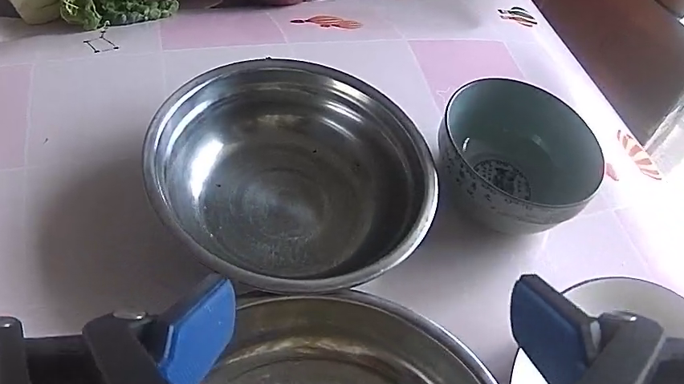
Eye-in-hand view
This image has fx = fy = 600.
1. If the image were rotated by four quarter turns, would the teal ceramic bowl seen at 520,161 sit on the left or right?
right
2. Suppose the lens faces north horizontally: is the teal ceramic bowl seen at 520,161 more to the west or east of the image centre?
east
